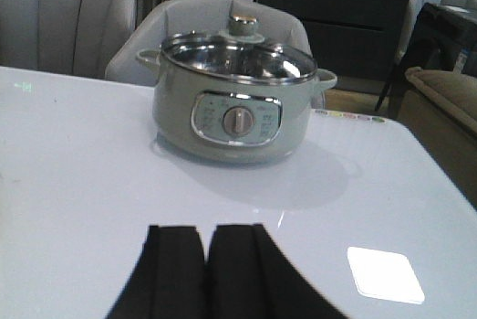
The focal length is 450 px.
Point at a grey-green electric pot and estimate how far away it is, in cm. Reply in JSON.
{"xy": [232, 99], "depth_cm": 58.1}
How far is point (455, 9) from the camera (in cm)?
198.8
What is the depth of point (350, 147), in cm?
76.4
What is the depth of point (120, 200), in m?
0.55
